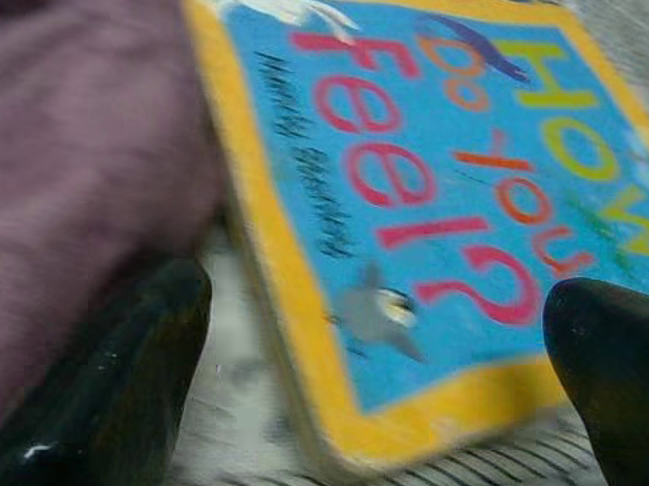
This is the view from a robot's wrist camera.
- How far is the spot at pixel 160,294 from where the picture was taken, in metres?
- Maybe 0.08 m.
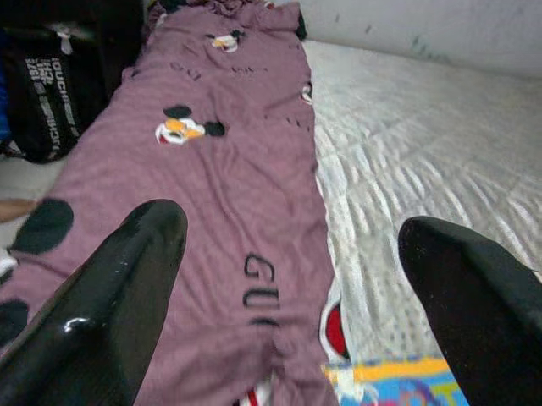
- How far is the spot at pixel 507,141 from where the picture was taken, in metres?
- Maybe 0.87 m.
